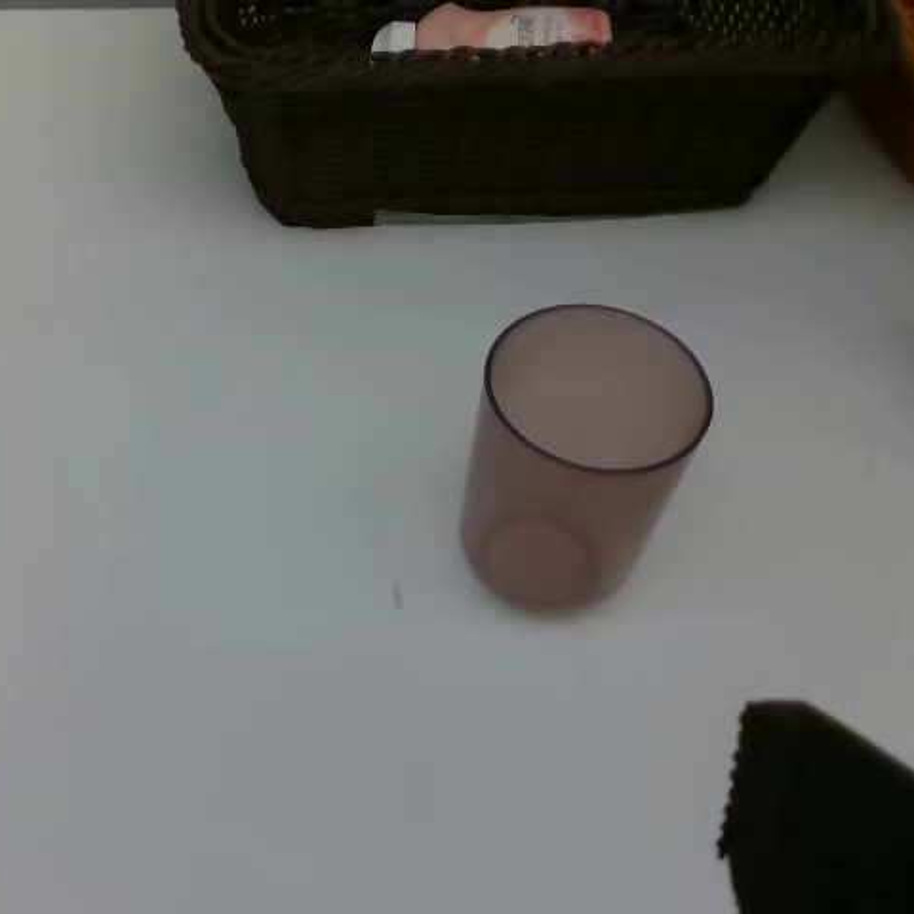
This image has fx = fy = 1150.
sideways move to the dark brown basket near 669,119 - Right: 0.145m.
sideways move to the mauve cup - Right: 0.091m.
the dark brown basket near 669,119 offset from the jaw tips along pointing direction - 0.404m.
range to the mauve cup - 0.388m.
